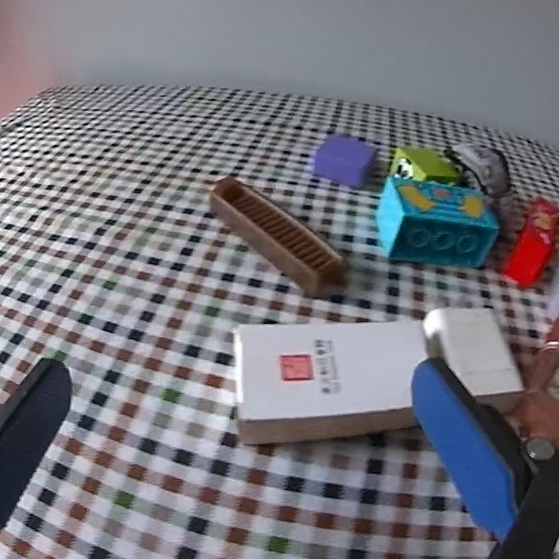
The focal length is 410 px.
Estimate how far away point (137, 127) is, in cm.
35.3
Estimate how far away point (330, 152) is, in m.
0.27
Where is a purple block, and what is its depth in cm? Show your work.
Pixel: (343, 157)
Edges: (316, 150), (370, 168)
Size in pixels = sqrt((370 - 316)^2 + (168 - 150)^2) = 57 px
Physical size ≈ 3.9 cm
Distance from the camera = focal length * physical size / size in pixels = 410 * 3.9 / 57 = 28.1 cm
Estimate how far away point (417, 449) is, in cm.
13.7
